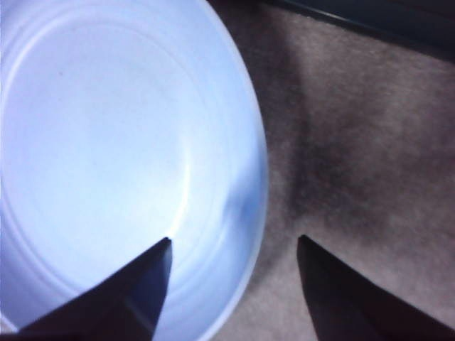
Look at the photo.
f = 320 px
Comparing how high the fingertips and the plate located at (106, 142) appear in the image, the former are lower.
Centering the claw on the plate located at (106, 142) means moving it 2.5 in to the left and 1.1 in up.
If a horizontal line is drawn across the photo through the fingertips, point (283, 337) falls below it.
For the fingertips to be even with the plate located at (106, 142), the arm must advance 2.0 in.
